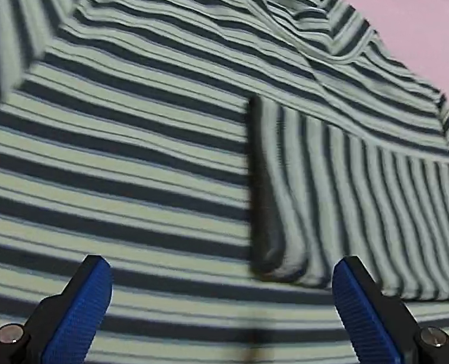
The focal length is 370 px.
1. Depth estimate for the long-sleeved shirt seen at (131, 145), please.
About 15.7 centimetres.
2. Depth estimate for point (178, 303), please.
About 13.8 centimetres.
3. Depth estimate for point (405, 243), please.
About 21.1 centimetres.
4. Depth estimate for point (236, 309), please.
About 14.7 centimetres.
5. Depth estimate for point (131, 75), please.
About 17.1 centimetres.
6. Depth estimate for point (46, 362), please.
About 6.9 centimetres.
